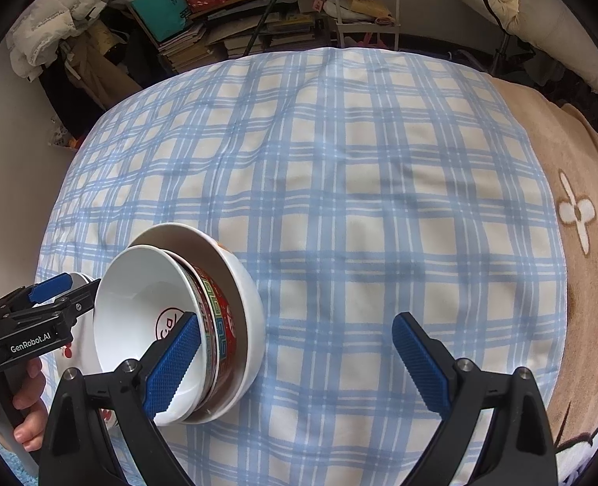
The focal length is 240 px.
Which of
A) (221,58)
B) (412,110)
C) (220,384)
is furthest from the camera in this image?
(221,58)

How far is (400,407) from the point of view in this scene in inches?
5.11

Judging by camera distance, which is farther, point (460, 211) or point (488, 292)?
point (460, 211)

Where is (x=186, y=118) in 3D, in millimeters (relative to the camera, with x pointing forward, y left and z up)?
(250, 141, 157)

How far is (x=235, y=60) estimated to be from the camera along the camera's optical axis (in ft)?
0.951

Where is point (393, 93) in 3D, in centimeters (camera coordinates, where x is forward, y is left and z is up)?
(21.2, -10.3, 16.3)

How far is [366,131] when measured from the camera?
0.660 ft

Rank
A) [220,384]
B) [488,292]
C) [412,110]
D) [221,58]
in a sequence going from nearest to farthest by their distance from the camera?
1. [220,384]
2. [488,292]
3. [412,110]
4. [221,58]

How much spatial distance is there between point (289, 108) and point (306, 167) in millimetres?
79

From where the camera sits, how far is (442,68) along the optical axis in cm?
22.1

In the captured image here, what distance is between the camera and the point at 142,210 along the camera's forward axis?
219mm

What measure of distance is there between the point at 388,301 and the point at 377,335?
2.4 cm

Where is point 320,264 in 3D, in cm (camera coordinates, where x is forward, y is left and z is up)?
(17.2, -1.5, -1.6)

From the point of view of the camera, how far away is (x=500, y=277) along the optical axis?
137 mm

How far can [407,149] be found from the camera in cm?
18.6

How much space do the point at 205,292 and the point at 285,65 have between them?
298mm

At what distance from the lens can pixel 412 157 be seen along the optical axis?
7.22 inches

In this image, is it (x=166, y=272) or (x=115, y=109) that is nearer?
(x=166, y=272)

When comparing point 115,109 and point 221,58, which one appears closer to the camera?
point 115,109

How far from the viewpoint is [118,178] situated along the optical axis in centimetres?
25.4

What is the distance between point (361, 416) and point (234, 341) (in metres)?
0.107

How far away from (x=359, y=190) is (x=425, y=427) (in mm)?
191

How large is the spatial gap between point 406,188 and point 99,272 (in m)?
0.345
